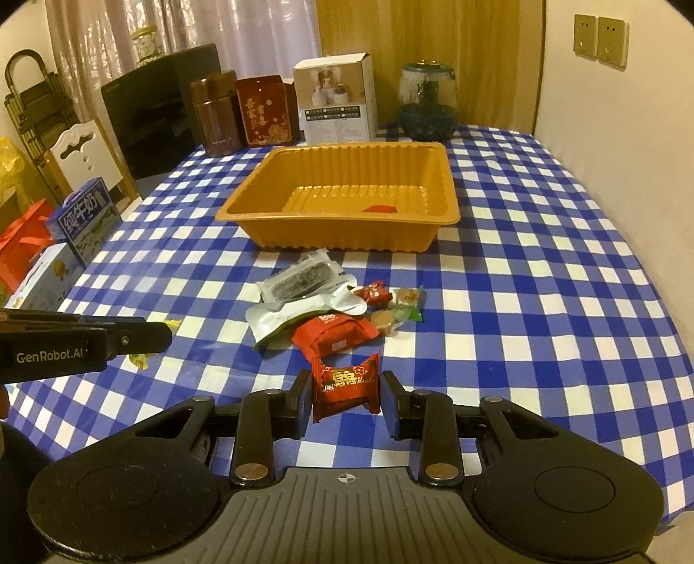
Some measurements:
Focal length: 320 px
Looking through the camera, the red candy packet located at <346, 386> is about 13.5 centimetres away.
The dark seaweed pack located at <299, 282> lies at roughly 32.6 centimetres from the camera.
In this photo, of the silver pouch located at <295, 315> and the spot at pixel <306, 83>, the more distant one is the spot at pixel <306, 83>.
Measured in 3D, the distance from the silver pouch located at <295, 315> to the red pack located at <334, 334> is 4.6 centimetres.
The orange plastic tray located at <343, 241> sits deeper in the scene than the red pack located at <334, 334>, by 9.7 centimetres.
Along the camera's viewing axis, the chair located at <87, 152> is 101.8 centimetres out.
